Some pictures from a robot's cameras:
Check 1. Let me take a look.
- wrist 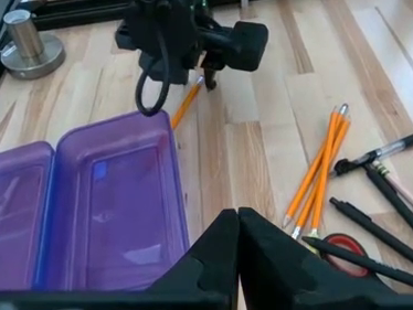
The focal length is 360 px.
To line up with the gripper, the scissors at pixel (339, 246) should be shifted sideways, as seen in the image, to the left.
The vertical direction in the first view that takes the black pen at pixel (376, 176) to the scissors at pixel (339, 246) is down.
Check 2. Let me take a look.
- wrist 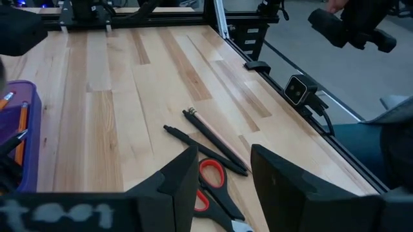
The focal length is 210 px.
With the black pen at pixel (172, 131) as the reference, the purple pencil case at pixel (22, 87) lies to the left in the picture.
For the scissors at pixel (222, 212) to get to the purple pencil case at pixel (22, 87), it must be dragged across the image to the left.
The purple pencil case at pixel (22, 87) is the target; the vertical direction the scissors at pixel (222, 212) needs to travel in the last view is up.
